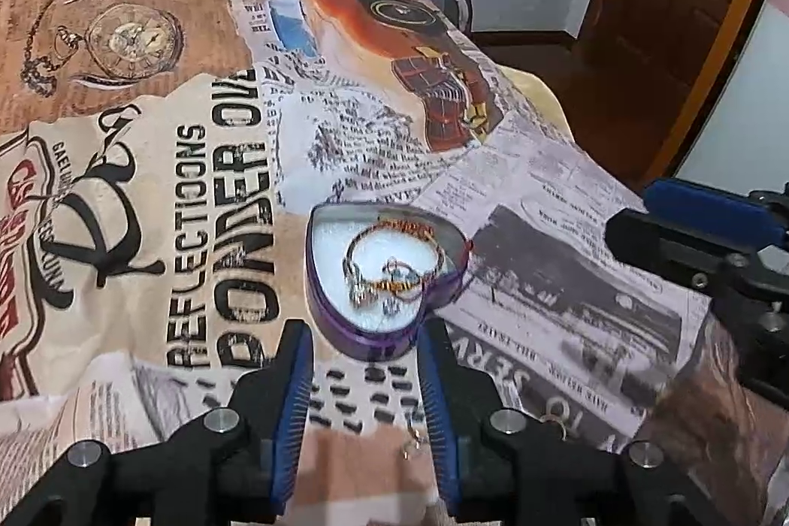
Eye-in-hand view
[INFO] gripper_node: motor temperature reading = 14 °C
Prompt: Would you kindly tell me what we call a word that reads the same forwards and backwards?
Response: A palindrome

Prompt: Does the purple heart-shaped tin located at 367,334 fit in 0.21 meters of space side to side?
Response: Yep.

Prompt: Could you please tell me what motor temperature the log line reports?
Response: The log line reports a motor temperature of 14 °C.

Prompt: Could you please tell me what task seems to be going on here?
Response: Handling jewellery with grippers

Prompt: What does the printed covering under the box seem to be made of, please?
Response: It seems to be made of fabric.

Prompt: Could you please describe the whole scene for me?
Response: A heart-shaped box holding a bracelet and other small jewellery sits on a cloth printed with newspaper-style text and pictures. Black gripper fingers with blue pads reach in from the bottom, and another black and blue gripper is visible on the right. A brown door and part of a pale wall can be seen in the background.

